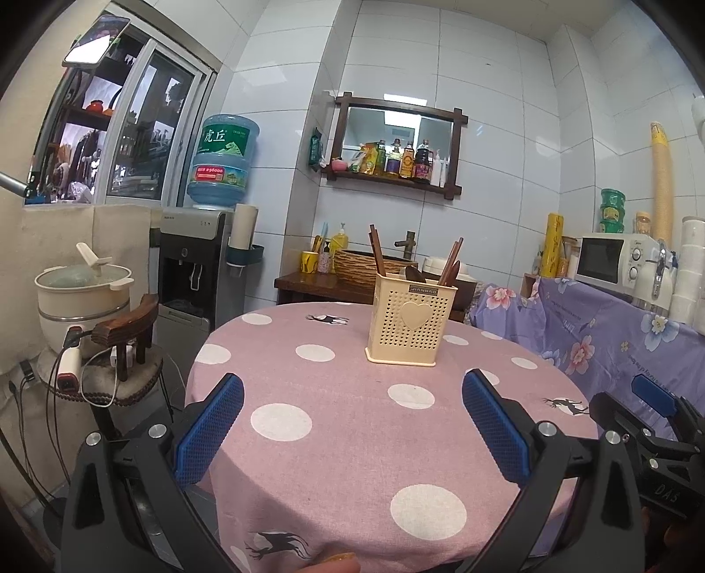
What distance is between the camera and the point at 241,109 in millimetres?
1022

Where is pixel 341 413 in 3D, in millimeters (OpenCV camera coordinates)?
(-15, 147, 314)

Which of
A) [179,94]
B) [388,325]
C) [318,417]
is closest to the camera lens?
[318,417]

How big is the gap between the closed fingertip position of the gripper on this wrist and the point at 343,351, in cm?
37.7

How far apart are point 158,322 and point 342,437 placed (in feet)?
3.55

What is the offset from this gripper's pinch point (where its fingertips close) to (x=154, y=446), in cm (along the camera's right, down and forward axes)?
(-5.8, 0.9, -7.7)

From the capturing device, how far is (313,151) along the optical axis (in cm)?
113.6

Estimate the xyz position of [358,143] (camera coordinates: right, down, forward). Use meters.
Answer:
(0.032, -0.871, 1.378)

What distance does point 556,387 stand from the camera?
0.42 metres

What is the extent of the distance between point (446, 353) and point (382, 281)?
9.72 inches

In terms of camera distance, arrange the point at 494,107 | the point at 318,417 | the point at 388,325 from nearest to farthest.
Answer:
the point at 318,417 < the point at 388,325 < the point at 494,107

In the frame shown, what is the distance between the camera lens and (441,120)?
4.186ft

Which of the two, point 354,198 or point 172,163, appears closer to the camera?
point 172,163

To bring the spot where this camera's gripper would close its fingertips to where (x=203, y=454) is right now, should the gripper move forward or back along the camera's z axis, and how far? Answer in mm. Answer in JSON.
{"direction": "back", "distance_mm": 62}

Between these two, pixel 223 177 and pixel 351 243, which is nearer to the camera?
pixel 223 177

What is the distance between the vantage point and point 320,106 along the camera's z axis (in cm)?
111.3

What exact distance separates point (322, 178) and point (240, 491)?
151.6 centimetres

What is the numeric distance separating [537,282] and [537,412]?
109.8 centimetres

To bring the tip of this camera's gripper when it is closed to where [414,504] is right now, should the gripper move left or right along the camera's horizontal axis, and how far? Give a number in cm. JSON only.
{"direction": "right", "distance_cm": 5.4}

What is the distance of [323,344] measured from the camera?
0.52 meters

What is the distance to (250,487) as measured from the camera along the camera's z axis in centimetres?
17.8

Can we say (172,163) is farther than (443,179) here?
No

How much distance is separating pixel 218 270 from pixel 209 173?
1.262 ft

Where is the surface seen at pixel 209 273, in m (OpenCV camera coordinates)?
(-0.533, -0.083, 0.900)

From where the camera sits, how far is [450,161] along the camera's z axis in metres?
1.30

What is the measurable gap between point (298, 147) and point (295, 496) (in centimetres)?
119.5

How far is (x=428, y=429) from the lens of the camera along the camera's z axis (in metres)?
0.30
